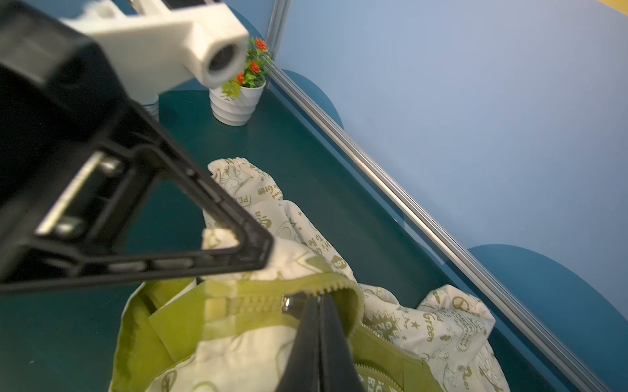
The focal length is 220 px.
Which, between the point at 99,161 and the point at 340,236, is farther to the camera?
the point at 340,236

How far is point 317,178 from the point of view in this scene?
0.59 m

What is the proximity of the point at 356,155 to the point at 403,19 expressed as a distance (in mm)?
299

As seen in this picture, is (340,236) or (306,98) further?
(306,98)

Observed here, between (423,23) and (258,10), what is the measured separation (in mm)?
465

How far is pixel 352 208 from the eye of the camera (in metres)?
0.57

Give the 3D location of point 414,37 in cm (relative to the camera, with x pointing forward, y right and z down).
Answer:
(45.8, 21.6, -31.9)

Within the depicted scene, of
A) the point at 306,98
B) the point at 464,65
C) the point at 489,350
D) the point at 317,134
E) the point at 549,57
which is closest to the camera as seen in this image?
the point at 549,57

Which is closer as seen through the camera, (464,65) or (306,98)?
(464,65)

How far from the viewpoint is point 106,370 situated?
253 millimetres

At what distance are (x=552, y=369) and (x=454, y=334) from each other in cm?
30.5

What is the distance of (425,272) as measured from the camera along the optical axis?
53.3cm

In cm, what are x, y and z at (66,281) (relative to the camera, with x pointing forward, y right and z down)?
(7.1, -7.6, 2.5)

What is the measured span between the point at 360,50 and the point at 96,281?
0.63 meters

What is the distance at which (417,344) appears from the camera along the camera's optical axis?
1.116 ft

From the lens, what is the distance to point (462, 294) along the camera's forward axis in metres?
0.47

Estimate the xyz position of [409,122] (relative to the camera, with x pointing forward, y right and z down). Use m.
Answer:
(0.522, 0.228, -0.166)

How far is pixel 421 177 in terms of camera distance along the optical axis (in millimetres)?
546

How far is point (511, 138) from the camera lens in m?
0.41

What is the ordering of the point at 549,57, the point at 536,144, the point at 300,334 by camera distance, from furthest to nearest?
the point at 536,144, the point at 549,57, the point at 300,334

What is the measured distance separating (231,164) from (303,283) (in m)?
0.41

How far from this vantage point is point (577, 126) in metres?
0.35

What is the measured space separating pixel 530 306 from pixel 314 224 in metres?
0.48
